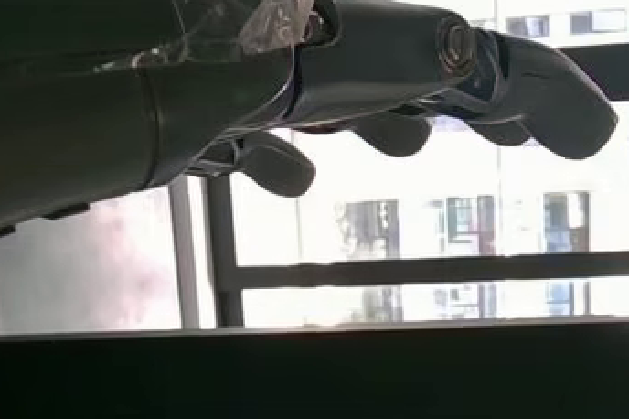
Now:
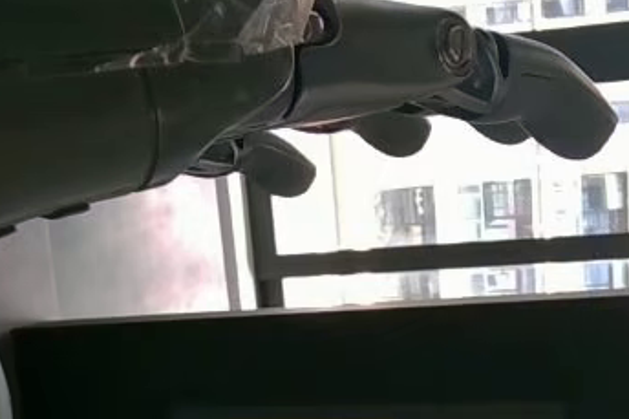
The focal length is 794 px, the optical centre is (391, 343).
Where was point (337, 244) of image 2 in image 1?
[299, 256]
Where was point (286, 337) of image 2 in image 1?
[231, 357]
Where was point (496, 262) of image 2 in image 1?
[458, 278]
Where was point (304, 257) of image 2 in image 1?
[265, 269]
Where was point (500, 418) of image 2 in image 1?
out of view
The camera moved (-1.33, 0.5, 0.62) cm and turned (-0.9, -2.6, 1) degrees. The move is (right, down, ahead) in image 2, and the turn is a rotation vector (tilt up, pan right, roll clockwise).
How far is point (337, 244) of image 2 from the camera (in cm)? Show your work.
In image 1: (299, 256)
Lens distortion: small
With the camera's turn undone = (299, 256) rotated by (0.9, 2.6, -1) degrees = (334, 245)
Shift in x = 334 - 337 = -3 px, too small to triangulate
Estimated depth: about 286.4 cm
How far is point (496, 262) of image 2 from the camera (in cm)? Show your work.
In image 1: (458, 278)
Lens distortion: small
With the camera's turn undone = (458, 278) rotated by (0.9, 2.6, -1) degrees = (493, 264)
Shift in x = 493 - 496 = -3 px, too small to triangulate
Estimated depth: about 276.6 cm
